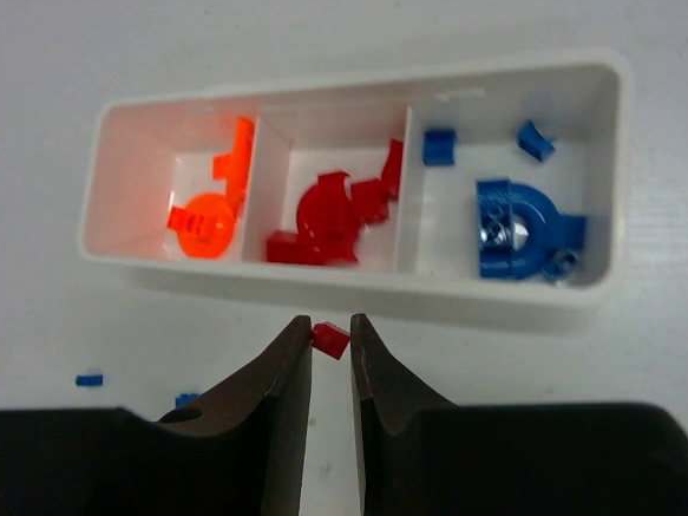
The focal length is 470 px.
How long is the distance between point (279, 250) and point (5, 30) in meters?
0.398

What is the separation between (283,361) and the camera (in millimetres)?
101

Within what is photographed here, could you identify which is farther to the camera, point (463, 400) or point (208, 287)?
point (208, 287)

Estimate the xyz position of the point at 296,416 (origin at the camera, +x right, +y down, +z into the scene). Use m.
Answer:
(-0.010, 0.034, 0.100)

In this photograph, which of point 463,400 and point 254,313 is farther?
point 254,313

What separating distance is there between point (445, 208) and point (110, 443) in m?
0.230

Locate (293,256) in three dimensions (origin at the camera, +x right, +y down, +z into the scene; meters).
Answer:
(-0.028, -0.001, 0.257)

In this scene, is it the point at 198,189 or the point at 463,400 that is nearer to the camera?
the point at 463,400

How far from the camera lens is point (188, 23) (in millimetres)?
348

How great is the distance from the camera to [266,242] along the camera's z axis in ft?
0.872

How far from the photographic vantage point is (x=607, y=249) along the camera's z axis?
16.9 centimetres

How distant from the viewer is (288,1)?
12.35 inches

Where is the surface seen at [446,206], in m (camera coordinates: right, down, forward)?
(0.055, -0.028, 0.248)

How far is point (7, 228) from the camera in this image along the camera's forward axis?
0.402m

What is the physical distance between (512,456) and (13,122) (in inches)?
20.18

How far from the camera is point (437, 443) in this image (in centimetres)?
3.2

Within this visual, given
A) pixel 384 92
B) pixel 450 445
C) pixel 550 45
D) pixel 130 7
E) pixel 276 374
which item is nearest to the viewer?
pixel 450 445

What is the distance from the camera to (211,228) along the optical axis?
0.966ft

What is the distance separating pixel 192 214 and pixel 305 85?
4.93 inches

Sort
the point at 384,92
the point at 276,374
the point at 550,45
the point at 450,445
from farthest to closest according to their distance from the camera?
1. the point at 550,45
2. the point at 384,92
3. the point at 276,374
4. the point at 450,445

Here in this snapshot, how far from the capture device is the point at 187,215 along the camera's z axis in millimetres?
304

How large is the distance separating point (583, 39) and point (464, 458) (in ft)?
0.874
